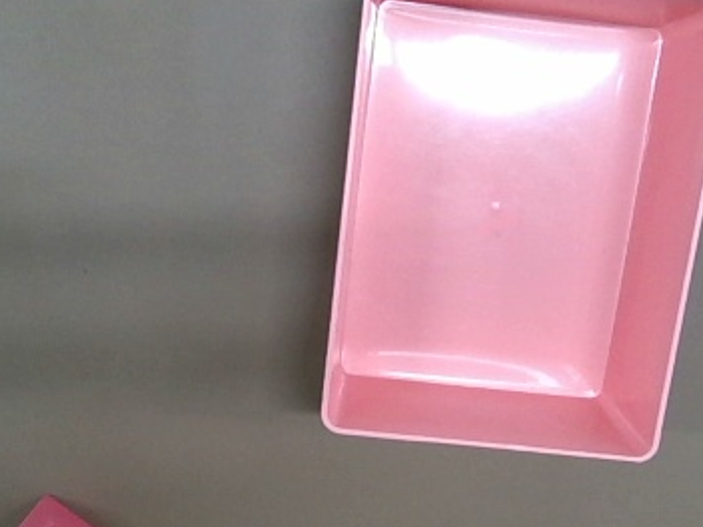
**Question:** Estimate the distance between the camera and the surface at (624, 134). No need to be exact.
**Answer:** 61 cm.

**Question:** camera to the surface at (204, 266) distance pls
No need to be exact.
**Answer:** 64 cm.

**Question:** The pink bin at pixel (698, 188) is how far from the camera? No need to be exact.
**Answer:** 53 cm.

